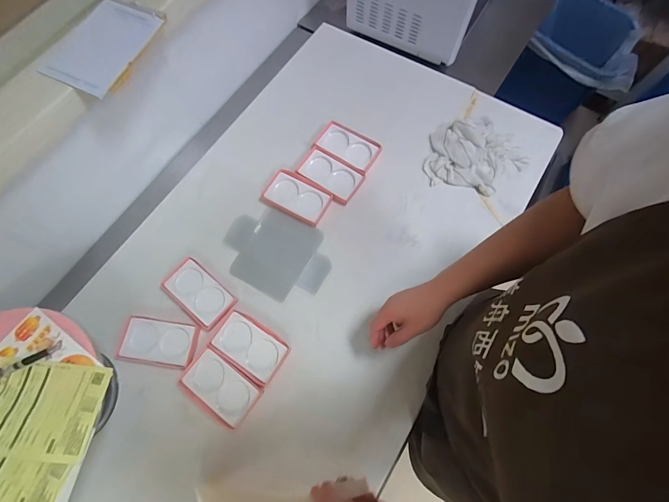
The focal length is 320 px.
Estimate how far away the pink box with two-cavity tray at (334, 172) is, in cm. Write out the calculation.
Edge pixels: (305, 156), (356, 192)
True size ≈ 14.3 cm
Size in the image = √((356 − 305)² + (192 − 156)²) = 62 px
Distance = focal length × true size / size in the image = 320 × 14.3 / 62 = 73.8 cm
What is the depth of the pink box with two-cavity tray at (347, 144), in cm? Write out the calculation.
Edge pixels: (322, 132), (375, 160)
True size ≈ 14.4 cm
Size in the image = √((375 − 322)² + (160 − 132)²) = 60 px
Distance = focal length × true size / size in the image = 320 × 14.4 / 60 = 76.8 cm
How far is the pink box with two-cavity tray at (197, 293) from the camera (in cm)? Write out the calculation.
Edge pixels: (174, 270), (222, 316)
True size ≈ 13.7 cm
Size in the image = √((222 − 174)² + (316 − 270)²) = 66 px
Distance = focal length × true size / size in the image = 320 × 13.7 / 66 = 66.4 cm
